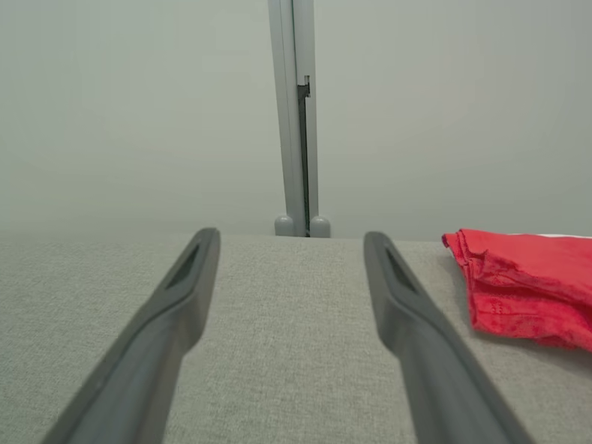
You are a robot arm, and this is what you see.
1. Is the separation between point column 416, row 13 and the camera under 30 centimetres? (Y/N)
N
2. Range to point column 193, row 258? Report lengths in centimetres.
9.4 centimetres
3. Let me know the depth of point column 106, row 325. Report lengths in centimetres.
29.2 centimetres
